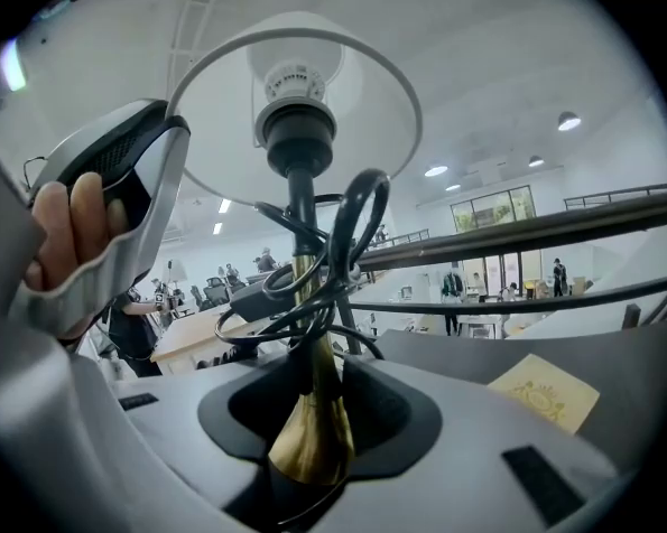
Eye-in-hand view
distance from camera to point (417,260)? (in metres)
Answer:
about 0.470 m
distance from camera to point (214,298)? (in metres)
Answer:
about 2.285 m
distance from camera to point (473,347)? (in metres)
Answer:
about 0.304 m
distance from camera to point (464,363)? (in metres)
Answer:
about 0.276 m
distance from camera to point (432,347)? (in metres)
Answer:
about 0.362 m
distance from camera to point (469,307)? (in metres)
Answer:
about 0.404 m
